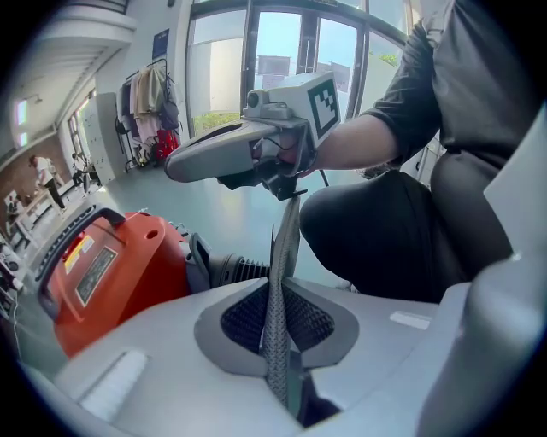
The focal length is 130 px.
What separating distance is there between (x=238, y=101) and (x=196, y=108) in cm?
71.5

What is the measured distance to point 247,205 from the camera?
37.03 inches

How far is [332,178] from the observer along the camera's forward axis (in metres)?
1.444

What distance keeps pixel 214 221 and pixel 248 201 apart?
0.297m

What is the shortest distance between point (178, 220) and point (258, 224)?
1.811 feet

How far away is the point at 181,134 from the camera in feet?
4.797

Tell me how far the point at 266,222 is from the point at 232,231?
0.222m

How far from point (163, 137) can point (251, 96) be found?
2007 mm

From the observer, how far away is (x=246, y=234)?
740 millimetres

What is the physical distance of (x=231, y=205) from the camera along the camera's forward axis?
925 millimetres

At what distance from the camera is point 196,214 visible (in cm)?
82.1

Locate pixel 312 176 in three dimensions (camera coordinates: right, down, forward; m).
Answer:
(0.459, -0.457, 1.415)

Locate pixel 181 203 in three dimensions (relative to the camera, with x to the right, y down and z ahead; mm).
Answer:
(-719, -96, 895)

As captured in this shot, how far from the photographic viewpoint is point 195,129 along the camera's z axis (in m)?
1.722

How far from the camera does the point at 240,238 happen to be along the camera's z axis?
0.714m

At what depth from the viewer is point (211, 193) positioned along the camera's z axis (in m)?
1.020

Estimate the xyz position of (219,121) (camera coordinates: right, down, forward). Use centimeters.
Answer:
(-82.6, -146.4, 165.2)

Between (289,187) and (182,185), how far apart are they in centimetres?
130.3
